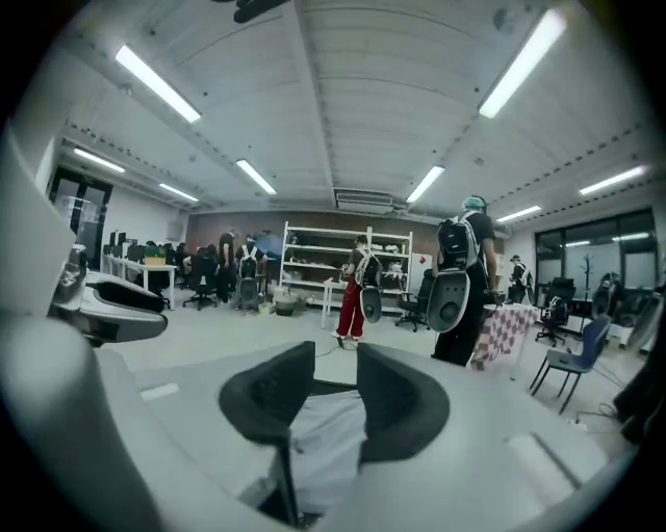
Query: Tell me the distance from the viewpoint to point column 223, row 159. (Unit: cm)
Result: 239.4 centimeters
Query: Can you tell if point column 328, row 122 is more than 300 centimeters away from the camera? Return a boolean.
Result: false
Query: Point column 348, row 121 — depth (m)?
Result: 1.657 meters
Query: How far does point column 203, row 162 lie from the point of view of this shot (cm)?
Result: 235.5 centimeters
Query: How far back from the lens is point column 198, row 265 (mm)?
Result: 2339 millimeters
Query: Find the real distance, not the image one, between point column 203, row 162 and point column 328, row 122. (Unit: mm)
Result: 2770 millimeters
